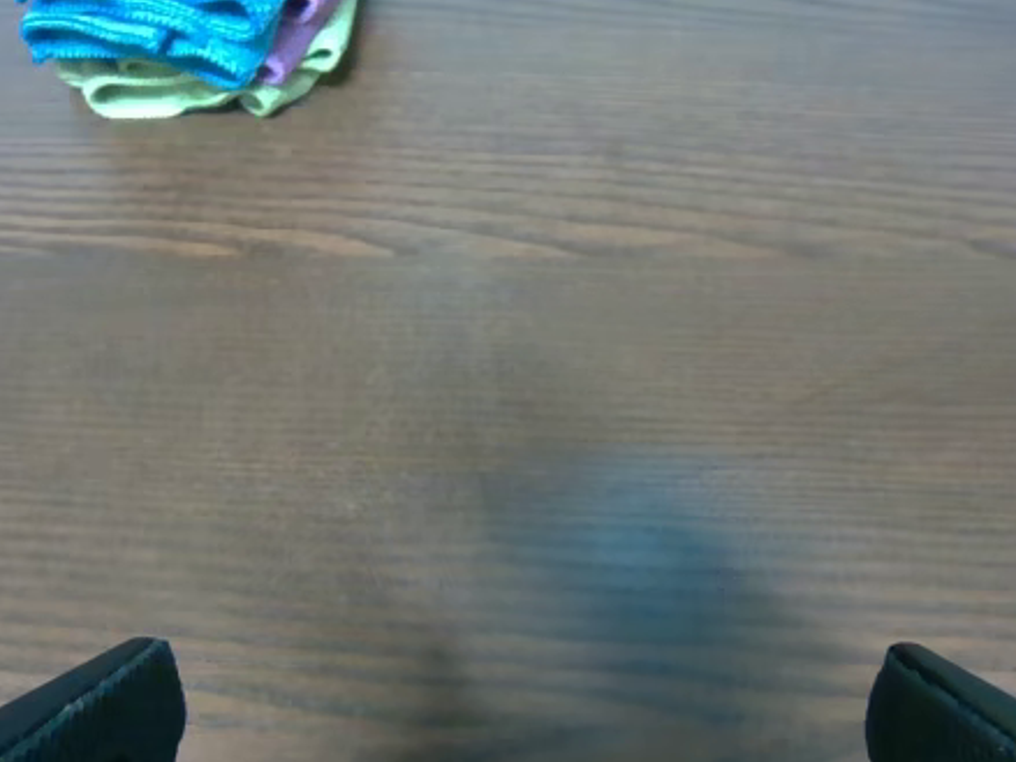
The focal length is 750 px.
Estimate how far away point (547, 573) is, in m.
0.225
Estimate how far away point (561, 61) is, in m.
0.399
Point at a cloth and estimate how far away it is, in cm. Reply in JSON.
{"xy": [197, 33], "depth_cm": 31.7}
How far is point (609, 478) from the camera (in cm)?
24.5
